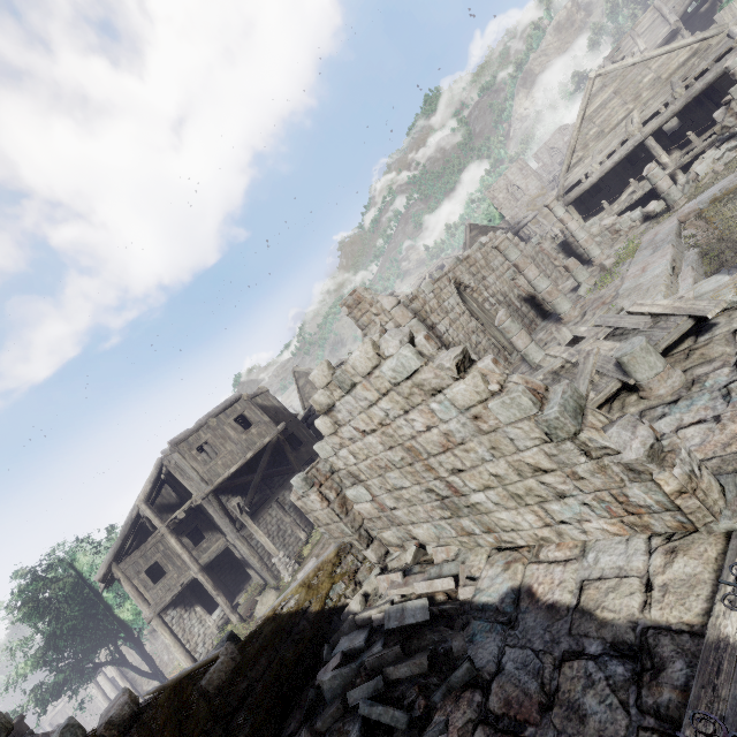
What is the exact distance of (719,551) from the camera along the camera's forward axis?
12.0 ft

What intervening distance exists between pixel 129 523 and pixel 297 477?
55.8 feet

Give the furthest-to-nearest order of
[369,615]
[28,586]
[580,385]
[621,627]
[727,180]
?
[28,586]
[727,180]
[580,385]
[369,615]
[621,627]

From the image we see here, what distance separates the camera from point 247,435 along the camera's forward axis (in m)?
19.9

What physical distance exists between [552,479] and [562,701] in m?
2.22

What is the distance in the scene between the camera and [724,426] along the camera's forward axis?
15.8 ft

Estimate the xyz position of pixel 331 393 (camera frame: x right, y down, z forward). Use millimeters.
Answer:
(-673, 445, 6625)

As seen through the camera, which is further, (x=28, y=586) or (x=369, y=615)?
(x=28, y=586)

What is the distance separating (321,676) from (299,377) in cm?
2505

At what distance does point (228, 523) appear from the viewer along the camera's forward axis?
19.1 meters

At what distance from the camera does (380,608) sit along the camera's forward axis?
243 inches

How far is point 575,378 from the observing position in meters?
8.37

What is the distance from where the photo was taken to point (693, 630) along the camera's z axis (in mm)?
3293

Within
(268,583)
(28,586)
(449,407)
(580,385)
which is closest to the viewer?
(449,407)

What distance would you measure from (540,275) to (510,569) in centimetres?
1087

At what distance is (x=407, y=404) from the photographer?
5.63 metres

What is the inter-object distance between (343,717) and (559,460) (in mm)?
4831

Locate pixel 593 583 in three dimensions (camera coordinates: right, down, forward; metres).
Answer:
(2.68, 2.55, 4.38)

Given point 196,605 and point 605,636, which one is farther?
point 196,605

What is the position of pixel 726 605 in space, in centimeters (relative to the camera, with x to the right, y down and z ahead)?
(305, 202, 315)

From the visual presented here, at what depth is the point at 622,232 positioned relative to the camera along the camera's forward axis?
19.1 meters

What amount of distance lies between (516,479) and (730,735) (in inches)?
111

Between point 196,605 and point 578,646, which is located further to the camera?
point 196,605
